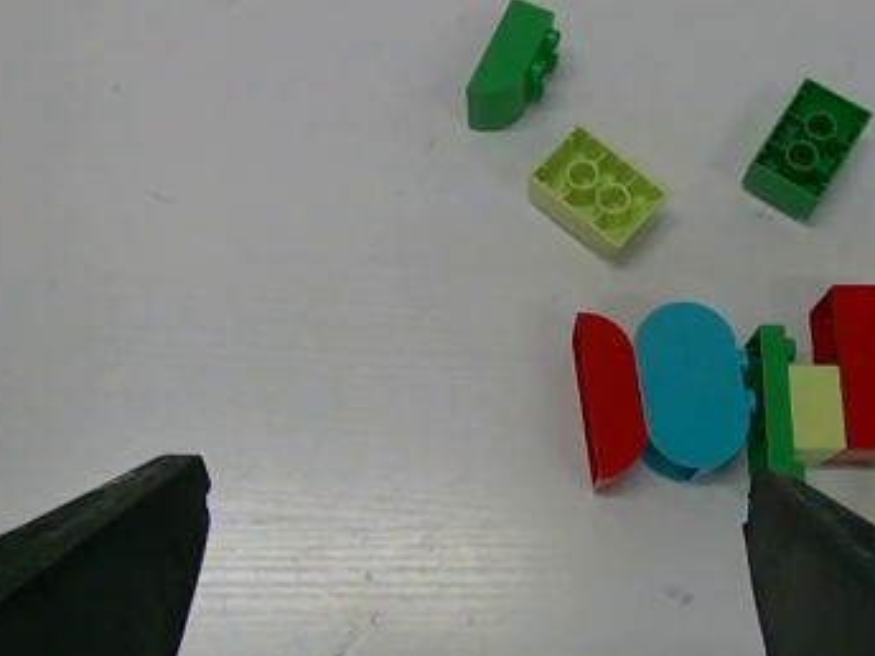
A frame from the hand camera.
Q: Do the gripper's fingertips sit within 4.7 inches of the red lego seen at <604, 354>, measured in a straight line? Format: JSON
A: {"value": false}
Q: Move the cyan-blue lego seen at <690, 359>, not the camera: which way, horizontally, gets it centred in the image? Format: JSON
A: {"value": "left"}
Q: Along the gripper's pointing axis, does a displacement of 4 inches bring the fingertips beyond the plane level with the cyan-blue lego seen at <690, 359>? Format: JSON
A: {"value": false}
